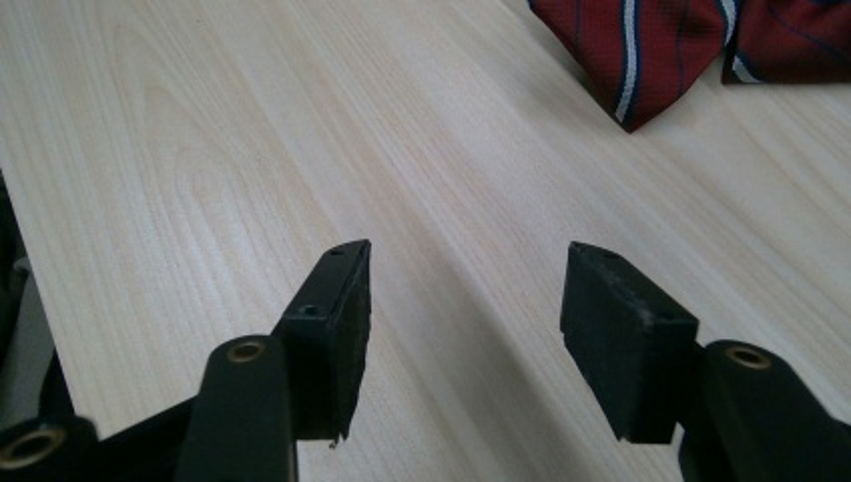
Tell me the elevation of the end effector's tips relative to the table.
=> 4 cm.
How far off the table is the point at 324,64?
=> 0 cm.
